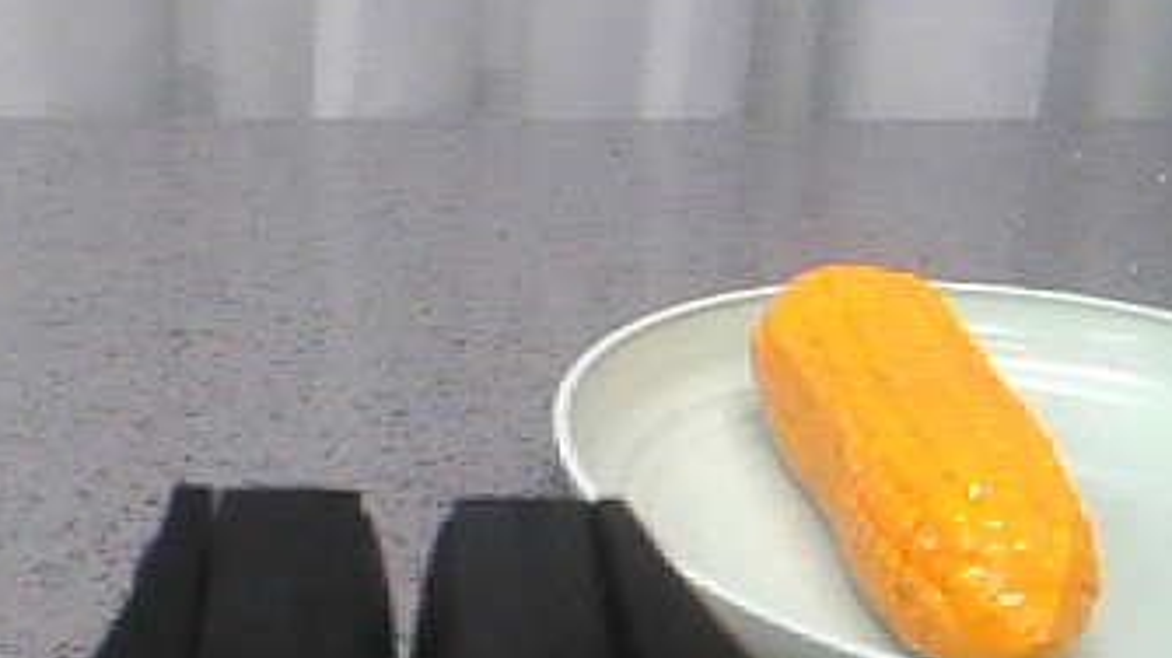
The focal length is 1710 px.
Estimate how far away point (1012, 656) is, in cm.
29.4
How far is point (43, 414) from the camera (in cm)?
42.3
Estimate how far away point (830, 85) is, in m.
0.76
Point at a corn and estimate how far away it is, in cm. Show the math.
Position in the image: (925, 463)
Edges: (829, 522), (1027, 411)
Apparent size = sqrt((1027 - 829)**2 + (522 - 411)**2) = 227 px
True size ~ 4.3 cm
Distance from the camera = focal length * true size / apparent size = 1710 * 4.3 / 227 = 32.4 cm
